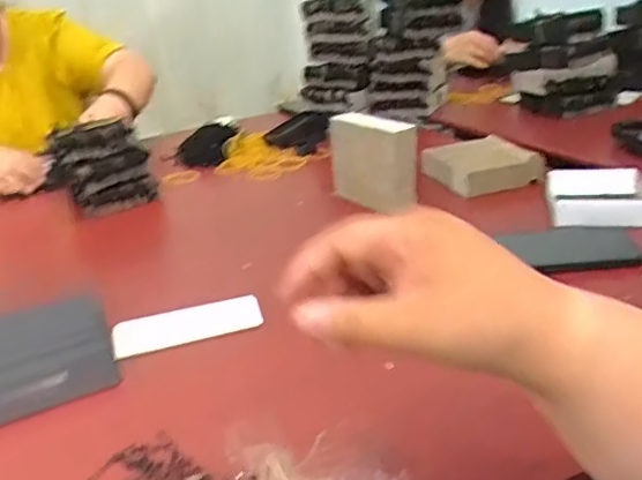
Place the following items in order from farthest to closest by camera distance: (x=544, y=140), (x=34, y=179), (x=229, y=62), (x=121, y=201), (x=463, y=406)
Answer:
(x=229, y=62)
(x=544, y=140)
(x=34, y=179)
(x=121, y=201)
(x=463, y=406)

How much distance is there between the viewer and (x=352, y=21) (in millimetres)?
1081

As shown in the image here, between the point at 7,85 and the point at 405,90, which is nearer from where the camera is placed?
the point at 405,90

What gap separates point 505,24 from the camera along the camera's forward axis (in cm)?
148.9

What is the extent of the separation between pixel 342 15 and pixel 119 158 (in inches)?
17.64

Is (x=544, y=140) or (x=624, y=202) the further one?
(x=544, y=140)

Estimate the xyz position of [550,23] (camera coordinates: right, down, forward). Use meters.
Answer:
(0.341, -0.322, 0.982)

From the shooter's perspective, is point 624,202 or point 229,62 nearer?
point 624,202

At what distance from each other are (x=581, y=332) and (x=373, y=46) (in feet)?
2.891

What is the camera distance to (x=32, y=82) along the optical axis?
51.69 inches

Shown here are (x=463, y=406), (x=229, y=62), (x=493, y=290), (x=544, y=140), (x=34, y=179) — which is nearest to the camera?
(x=493, y=290)

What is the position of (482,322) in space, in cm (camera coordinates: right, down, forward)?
(7.2, 3.7, 29.6)

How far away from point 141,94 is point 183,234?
450 millimetres

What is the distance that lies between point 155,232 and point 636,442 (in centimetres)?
75.5

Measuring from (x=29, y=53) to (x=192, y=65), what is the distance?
22.95 inches

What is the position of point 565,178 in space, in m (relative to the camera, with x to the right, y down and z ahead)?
(0.340, -0.086, 0.919)

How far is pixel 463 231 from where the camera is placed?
0.306 m

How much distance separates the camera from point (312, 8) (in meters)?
1.092

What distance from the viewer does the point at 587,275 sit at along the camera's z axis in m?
0.634

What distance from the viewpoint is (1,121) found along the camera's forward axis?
1308 millimetres

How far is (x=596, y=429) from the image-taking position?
308mm

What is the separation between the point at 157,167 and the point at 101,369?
0.639 meters

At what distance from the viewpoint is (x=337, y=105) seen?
1138mm
